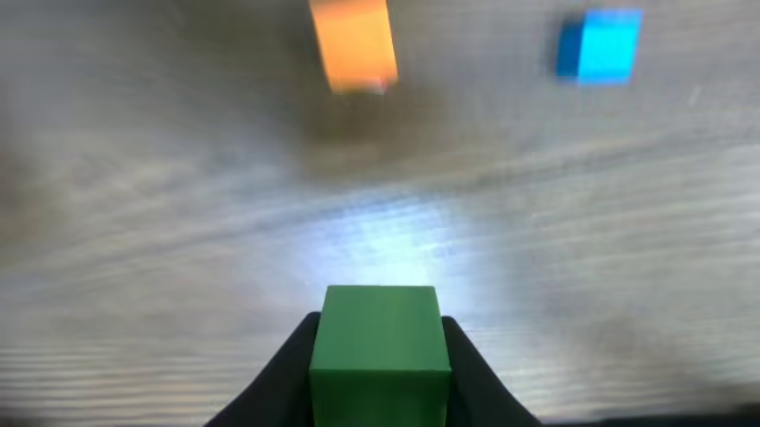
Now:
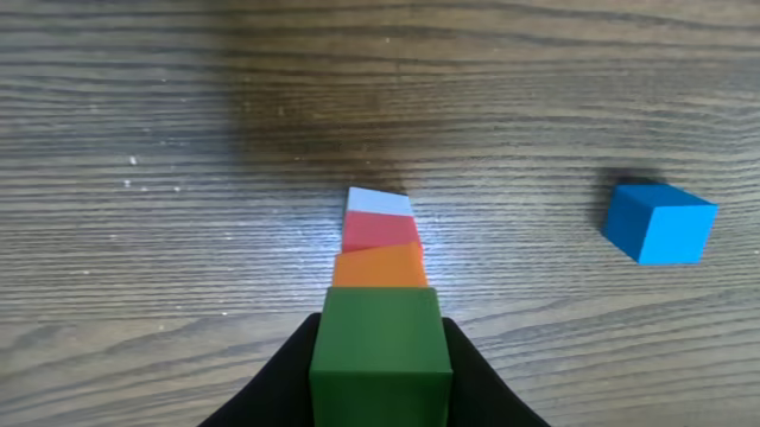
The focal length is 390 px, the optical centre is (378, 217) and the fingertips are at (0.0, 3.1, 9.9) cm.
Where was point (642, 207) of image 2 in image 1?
[576, 28]
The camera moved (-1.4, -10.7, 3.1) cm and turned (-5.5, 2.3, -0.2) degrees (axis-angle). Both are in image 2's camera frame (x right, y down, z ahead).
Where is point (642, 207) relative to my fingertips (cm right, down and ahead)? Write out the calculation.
Same point in image 1: (576, 28)
Lens distortion: small
With the camera's turn undone = (576, 28) rotated by (5.5, -2.3, 0.2) degrees = (567, -16)
Disparity in y = -16 − 207 = -223 px
Pixels from centre = -16 − 217 = -233 px
Depth = (focal length × move down − pixels from centre × move ahead) ÷ disparity = (390 × (-10.7) − (-233) × 3.1) ÷ (-223) = (-4173 − (-722.3)) ÷ (-223) = -3450.7 ÷ (-223) = 15.5 cm
Right of the camera = (x − centre x) × depth ÷ focal length = (642 − 378) × 15.5 ÷ 390 = 10.5 cm
Down from the camera = (y − centre y) × depth ÷ focal length = (207 − 217) × 15.5 ÷ 390 = -0.4 cm
From the fingertips = (right, down, depth) − fingertips = (10.5, -0.4, 15.5) − (0.0, 3.1, 9.9) = (10.5, -3.5, 5.6) cm
If I closed now, would that point be between the fingertips? no
